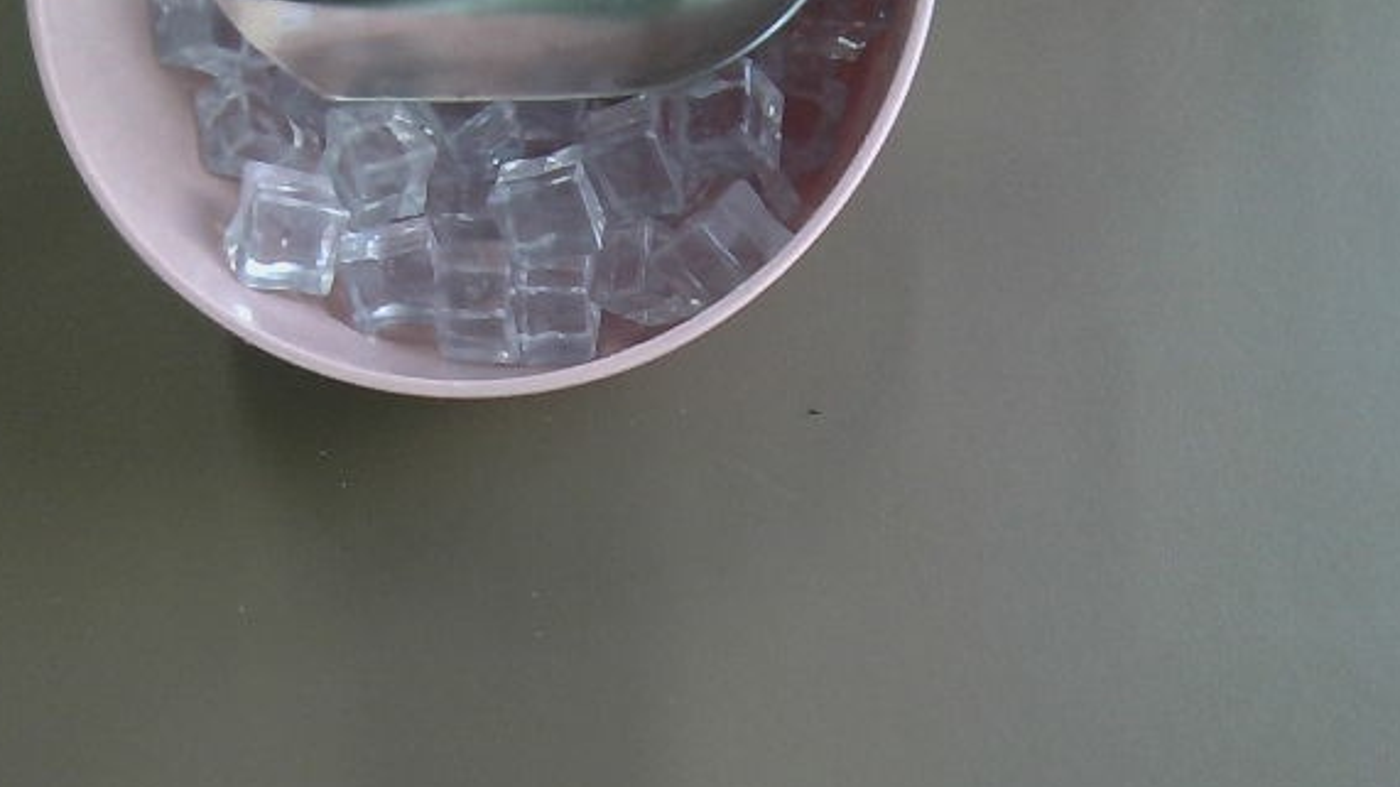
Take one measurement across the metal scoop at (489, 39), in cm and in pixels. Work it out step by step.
Physical size ≈ 12.5 cm
Endpoints: (248, 39), (766, 39)
Size in pixels = 766 − 248 = 518 px
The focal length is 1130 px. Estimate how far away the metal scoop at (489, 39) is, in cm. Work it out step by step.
Distance = focal length × physical size ÷ size in pixels = 1130 × 12.5 ÷ 518 = 27.3 cm
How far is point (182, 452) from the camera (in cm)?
35.0
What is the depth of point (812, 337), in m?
0.34
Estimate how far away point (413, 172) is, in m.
0.28
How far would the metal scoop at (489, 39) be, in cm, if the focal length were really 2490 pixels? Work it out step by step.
Distance = focal length × physical size ÷ size in pixels = 2490 × 12.5 ÷ 518 = 60.1 cm
